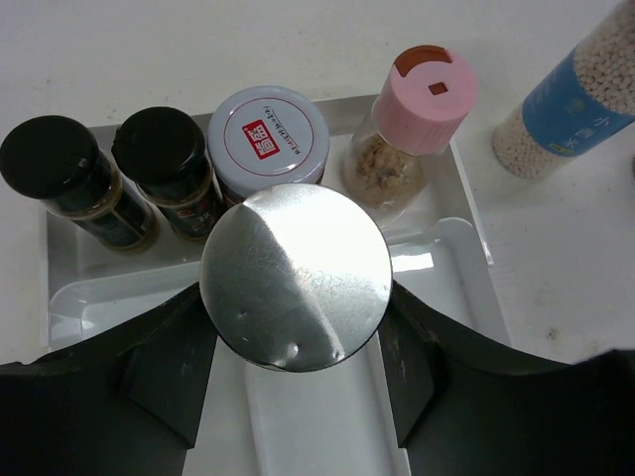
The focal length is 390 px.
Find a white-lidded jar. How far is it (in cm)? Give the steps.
Position in the image: (268, 133)
Edge pixels: (210, 155), (326, 124)
Span in the image = √((326 - 210)² + (155 - 124)²) = 120 px
Physical span ≈ 6.0 cm
Depth = focal length · physical span / span in the image = 390 · 6.0 / 120 = 19.5 cm
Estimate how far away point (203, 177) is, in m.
0.193
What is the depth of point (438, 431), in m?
0.077
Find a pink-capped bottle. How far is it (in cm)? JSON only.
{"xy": [424, 101], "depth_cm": 19.2}
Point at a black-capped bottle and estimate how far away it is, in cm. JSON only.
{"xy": [54, 163], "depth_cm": 16.8}
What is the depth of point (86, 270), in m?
0.258
